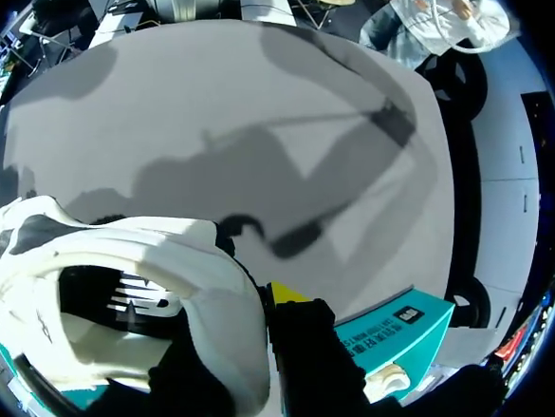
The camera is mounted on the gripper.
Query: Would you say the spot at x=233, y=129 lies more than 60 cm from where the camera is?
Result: Nope
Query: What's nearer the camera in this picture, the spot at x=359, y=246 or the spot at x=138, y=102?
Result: The spot at x=138, y=102
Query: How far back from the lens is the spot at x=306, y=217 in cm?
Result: 30.6 cm
